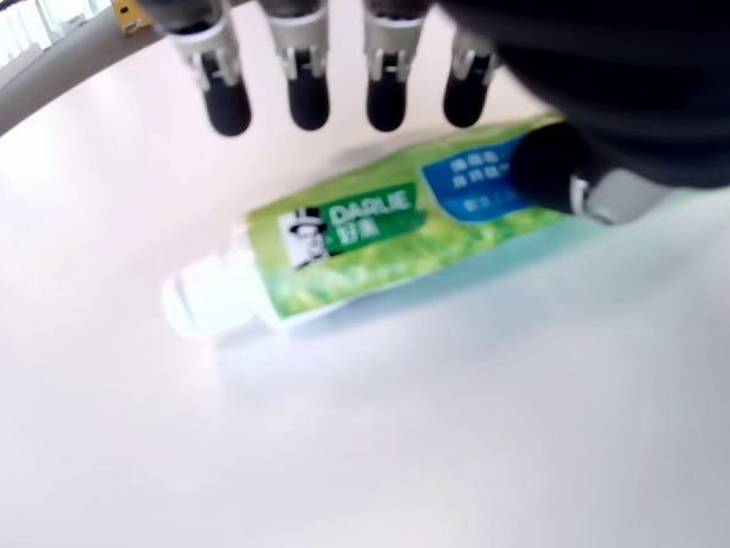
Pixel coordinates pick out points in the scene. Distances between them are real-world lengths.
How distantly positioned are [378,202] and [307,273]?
2.6 cm

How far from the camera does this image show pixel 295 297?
0.130m

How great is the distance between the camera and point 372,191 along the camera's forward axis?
132 mm

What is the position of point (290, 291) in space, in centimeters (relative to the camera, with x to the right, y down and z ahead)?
(-1.9, 0.4, 12.9)

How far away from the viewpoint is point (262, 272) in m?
0.128

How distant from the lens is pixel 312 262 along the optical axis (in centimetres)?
12.9

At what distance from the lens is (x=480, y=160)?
134mm

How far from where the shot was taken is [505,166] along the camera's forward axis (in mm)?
133

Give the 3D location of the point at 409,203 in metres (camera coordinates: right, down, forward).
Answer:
(0.012, -0.018, 0.131)

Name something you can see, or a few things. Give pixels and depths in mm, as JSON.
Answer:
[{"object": "toothpaste", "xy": [386, 239], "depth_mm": 130}]

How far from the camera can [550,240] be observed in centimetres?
14.7

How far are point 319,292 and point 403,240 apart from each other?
0.025m

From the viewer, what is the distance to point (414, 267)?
132 mm
